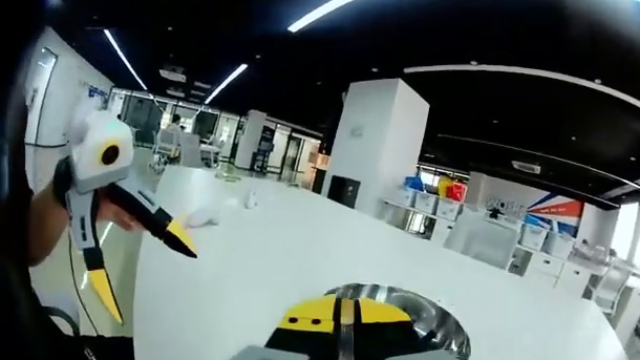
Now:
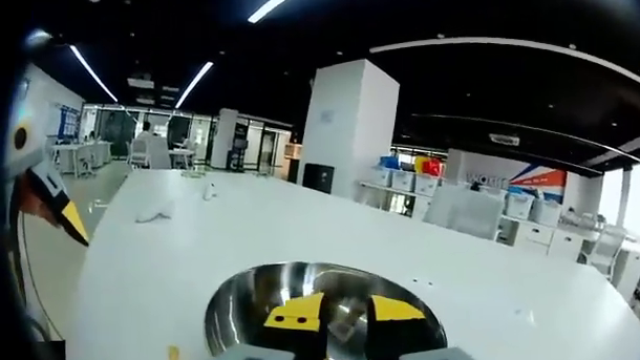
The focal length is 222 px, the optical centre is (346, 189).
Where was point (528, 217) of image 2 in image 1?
[541, 248]
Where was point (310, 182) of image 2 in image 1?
[335, 194]
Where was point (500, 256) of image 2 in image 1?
[511, 285]
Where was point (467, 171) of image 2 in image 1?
[487, 195]
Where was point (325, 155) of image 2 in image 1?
[352, 169]
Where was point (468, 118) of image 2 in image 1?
[493, 143]
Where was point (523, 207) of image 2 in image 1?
[537, 238]
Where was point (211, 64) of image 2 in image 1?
[245, 66]
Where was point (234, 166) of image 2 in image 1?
[258, 167]
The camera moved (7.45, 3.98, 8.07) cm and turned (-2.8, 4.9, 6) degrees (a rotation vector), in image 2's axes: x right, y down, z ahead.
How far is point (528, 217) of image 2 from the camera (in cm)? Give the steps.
Match in image 1: (541, 248)
Lens distortion: too large to triangulate
Estimated depth ≈ 161.4 cm
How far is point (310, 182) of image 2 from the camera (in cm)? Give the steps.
Match in image 1: (335, 194)
Lens distortion: small
Without the rotation = (335, 194) rotated by (2.8, -4.9, -6) degrees = (316, 185)
Shift in x = 316 − 310 = 6 px, too small to triangulate
Estimated depth ≈ 297.4 cm
